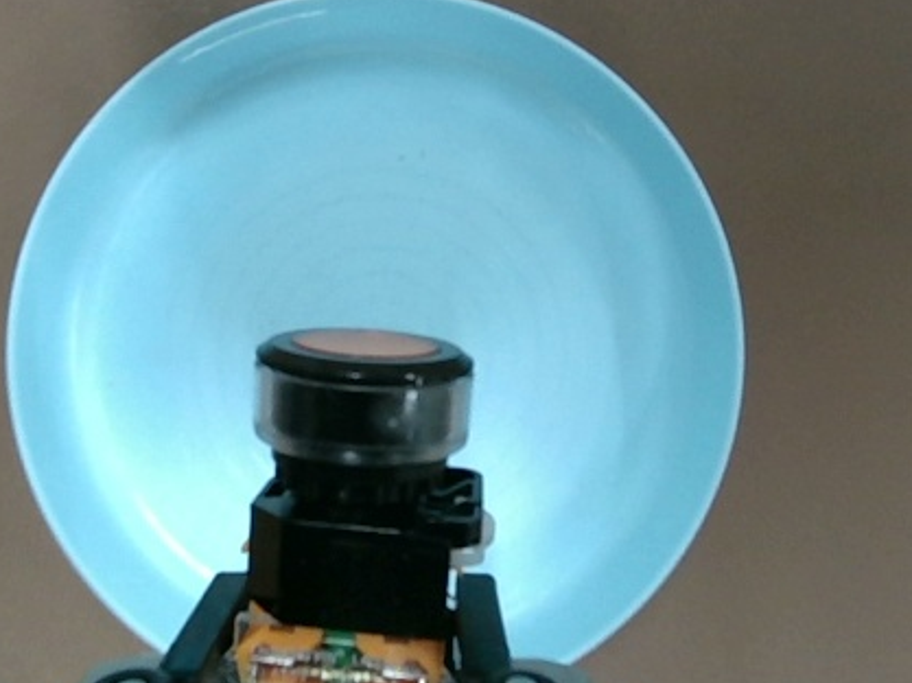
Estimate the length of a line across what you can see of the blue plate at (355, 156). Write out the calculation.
Real span ≈ 18.4 cm
Edges: (12, 309), (743, 333)
Apparent span = sqrt((743 - 12)^2 + (333 - 309)^2) = 731 px
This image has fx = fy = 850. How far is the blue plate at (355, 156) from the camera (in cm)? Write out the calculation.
Depth = focal length * real span / apparent span = 850 * 18.4 / 731 = 21.4 cm
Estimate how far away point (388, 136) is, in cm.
22.1
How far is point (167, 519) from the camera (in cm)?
22.5
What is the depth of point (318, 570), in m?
0.132
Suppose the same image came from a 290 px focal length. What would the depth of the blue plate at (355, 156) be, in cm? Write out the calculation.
Depth = focal length * real span / apparent span = 290 * 18.4 / 731 = 7.3 cm
